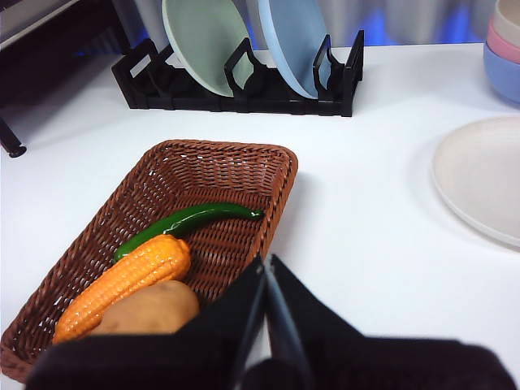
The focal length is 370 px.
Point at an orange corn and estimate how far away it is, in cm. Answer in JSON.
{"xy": [161, 259], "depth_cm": 34.4}
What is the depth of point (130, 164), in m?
0.566
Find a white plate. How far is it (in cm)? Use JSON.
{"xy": [477, 158], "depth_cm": 44.5}
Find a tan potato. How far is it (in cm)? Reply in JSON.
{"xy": [163, 306], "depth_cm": 29.6}
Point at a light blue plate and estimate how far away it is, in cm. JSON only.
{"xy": [293, 24], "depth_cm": 56.6}
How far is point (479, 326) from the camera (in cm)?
31.4
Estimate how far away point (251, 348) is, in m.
0.095
